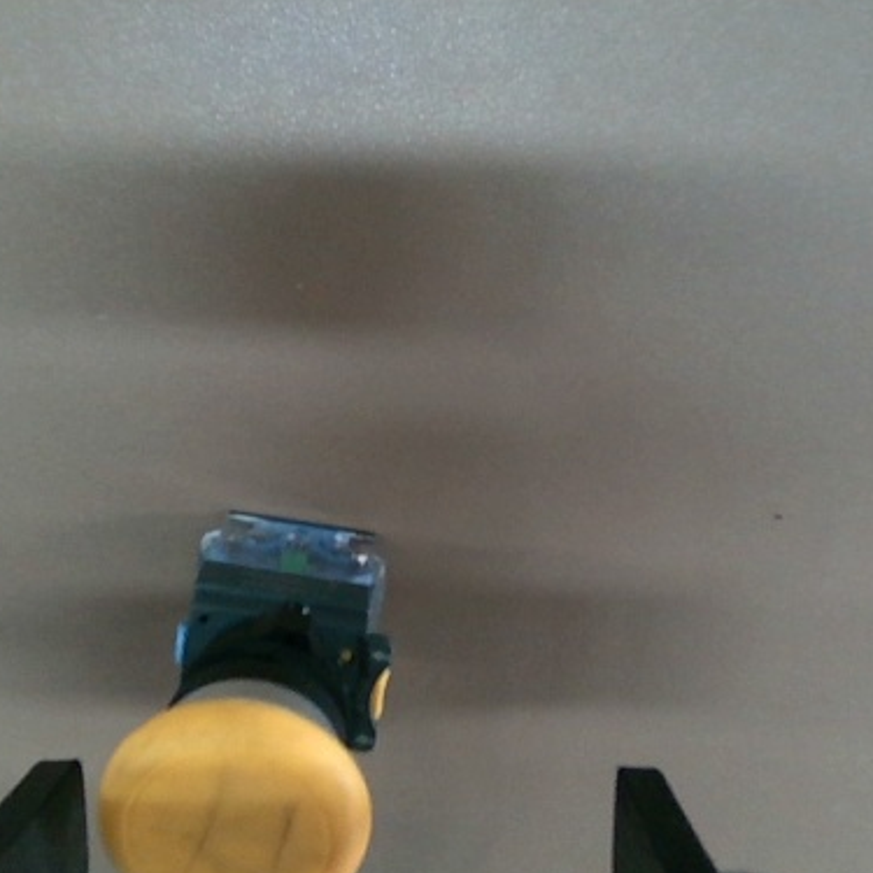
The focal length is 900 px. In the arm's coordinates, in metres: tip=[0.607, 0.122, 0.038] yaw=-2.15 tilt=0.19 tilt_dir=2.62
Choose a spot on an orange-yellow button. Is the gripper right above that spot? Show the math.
Orange-yellow button: pixel (233, 815)
Going straight down, the gripper lands at: (366, 669)
Error right in the picture ≈ -0.015 m
Error up in the picture ≈ 0.023 m (as if seen from straight overhead; perspective puts the point's pixel below the landing spot)
Picture right, in the arm's axes = (cos(yaw), sin(yaw)) = (cos(-2.15), sin(-2.15)) = (-0.547, -0.837)
Picture up, in the arm's axes = (-sin(yaw), cos(yaw)) = (0.837, -0.547)
Move = error right × picture right + error up × picture up = -0.015 × (-0.547, -0.837) + 0.023 × (0.837, -0.547) = (0.027, 0.000) m
Target = tip + move = (0.607, 0.122) + (0.027, 0.000) = (0.634, 0.122) m
Length of the move = √(0.027² + 0.000²) = 0.027 m
Lined up (within 0.02 m)? 0.027 ≥ 0.02, so no
